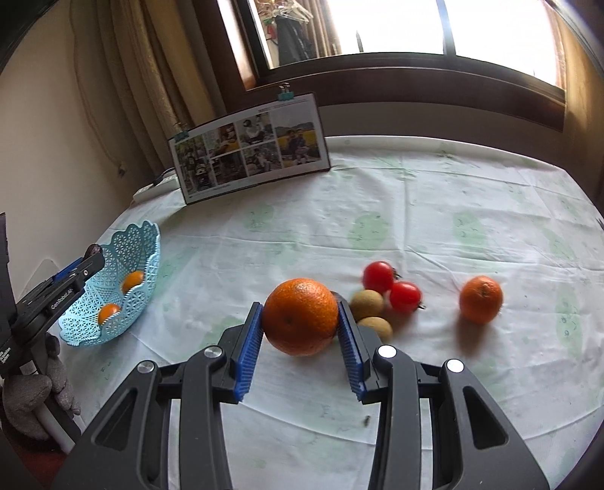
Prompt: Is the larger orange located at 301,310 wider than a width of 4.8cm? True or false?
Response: False

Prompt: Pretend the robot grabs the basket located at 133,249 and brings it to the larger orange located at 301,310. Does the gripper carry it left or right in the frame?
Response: Right

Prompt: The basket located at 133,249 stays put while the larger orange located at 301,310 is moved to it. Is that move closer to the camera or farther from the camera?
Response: Farther

